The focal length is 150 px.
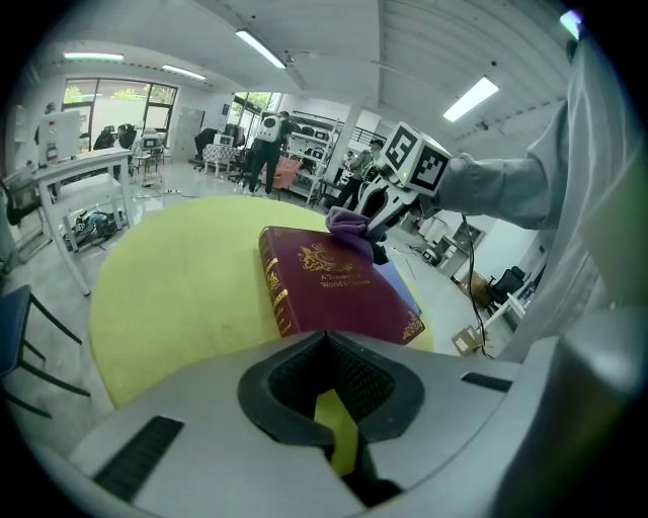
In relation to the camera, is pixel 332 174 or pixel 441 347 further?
pixel 332 174

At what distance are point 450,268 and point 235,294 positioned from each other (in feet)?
14.248

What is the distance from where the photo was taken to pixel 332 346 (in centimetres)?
9.7

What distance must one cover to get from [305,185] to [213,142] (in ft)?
9.505

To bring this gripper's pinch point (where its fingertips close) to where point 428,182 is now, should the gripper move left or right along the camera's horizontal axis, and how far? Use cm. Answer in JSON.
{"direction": "right", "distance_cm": 13.8}

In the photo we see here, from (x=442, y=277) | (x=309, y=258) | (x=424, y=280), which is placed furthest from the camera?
(x=442, y=277)

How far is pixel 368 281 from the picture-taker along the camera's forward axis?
0.198 meters

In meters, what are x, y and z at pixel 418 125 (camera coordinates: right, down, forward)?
(2.325, -3.107, 2.617)

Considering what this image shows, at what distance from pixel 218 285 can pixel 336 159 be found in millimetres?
4186

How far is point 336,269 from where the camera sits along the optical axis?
197 millimetres

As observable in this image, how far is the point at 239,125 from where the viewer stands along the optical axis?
4.614 metres

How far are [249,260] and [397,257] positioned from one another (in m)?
3.092

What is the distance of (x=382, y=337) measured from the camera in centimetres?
13.8

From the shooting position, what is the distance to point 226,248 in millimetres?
221

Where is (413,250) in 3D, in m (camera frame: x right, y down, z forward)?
(2.493, -0.135, 3.764)

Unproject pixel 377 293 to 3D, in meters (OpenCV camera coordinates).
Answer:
(0.071, 0.049, 0.184)

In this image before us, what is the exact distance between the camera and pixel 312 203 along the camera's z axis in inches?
146.58

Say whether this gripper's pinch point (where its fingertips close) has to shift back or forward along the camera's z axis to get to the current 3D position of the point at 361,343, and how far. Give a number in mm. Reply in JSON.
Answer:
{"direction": "back", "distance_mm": 25}

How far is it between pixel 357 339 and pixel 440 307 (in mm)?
2661

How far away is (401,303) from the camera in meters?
0.187

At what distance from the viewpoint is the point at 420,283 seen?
7.501 ft

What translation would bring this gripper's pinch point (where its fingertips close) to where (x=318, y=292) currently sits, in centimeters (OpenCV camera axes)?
(-1.1, -1.5, 4.2)

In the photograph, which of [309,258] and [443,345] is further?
[443,345]

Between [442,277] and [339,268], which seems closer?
[339,268]

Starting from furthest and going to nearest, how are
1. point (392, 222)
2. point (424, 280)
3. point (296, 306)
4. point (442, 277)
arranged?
point (442, 277)
point (424, 280)
point (392, 222)
point (296, 306)

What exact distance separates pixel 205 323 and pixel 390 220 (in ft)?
0.930

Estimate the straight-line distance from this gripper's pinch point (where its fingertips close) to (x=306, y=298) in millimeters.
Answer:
40
